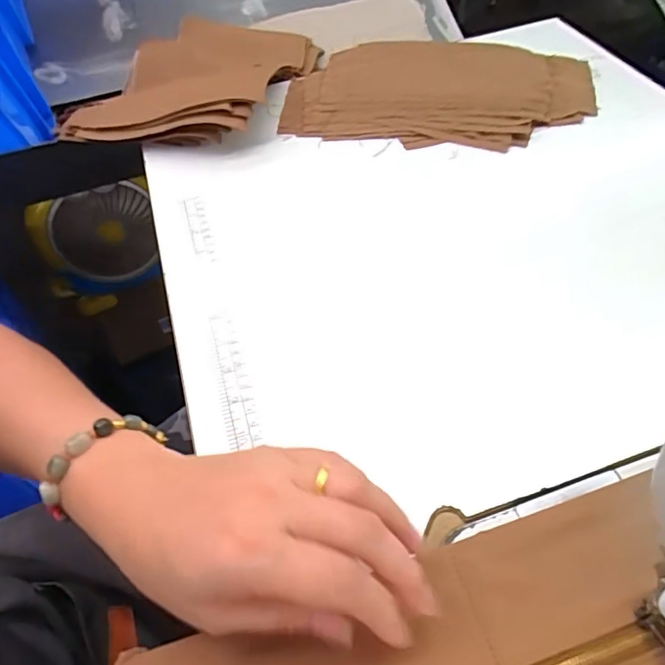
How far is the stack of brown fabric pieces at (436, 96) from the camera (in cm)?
53.1
